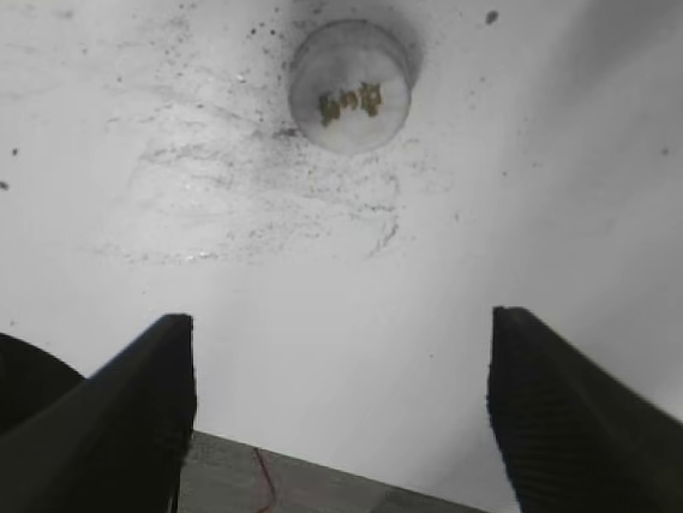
The point at 634,359 and the point at 625,107 differ in depth, and the closer of them is the point at 625,107.
In the real scene, the cap at 349,84 and the point at 625,107 are separated by 68 mm, point to point.
In this image, the depth of the cap at 349,84 is roughly 132 mm.
